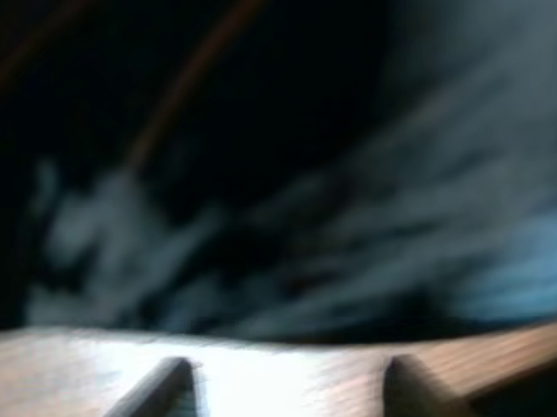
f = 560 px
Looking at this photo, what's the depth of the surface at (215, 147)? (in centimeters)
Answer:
8.0 cm
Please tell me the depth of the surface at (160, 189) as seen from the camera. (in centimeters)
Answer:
8.2 cm
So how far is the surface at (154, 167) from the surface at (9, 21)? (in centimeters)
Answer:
2.6 cm
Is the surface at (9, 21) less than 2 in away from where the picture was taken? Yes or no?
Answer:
no
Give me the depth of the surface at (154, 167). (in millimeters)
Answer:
79 mm
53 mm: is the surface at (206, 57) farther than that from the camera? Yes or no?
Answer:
yes
